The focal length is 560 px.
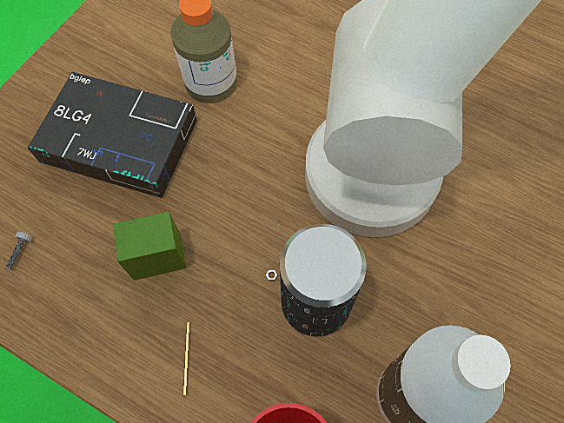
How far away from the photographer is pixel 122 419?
49.9 cm

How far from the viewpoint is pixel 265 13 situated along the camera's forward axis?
677 mm

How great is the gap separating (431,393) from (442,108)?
0.193m

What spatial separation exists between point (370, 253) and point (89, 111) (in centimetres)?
32.1

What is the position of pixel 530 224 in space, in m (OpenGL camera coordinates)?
(0.253, -0.013, -0.565)

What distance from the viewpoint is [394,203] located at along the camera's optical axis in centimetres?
53.8

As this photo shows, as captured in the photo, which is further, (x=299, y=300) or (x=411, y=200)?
(x=411, y=200)

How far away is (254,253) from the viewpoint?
0.557 meters

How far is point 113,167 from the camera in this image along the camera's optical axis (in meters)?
0.560

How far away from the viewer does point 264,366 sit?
515mm

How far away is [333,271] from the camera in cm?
42.2

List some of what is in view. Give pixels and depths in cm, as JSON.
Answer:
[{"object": "bolt", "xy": [18, 247], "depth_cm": 55.3}, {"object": "bottle", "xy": [204, 49], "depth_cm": 54.7}, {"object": "block", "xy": [149, 246], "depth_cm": 50.0}]

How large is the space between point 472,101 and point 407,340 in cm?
28.3

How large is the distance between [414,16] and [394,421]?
1.053 ft

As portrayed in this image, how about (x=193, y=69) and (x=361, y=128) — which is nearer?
(x=361, y=128)

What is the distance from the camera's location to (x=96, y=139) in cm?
57.2

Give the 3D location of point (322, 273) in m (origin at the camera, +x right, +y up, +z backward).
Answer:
(0.031, -0.046, -0.421)
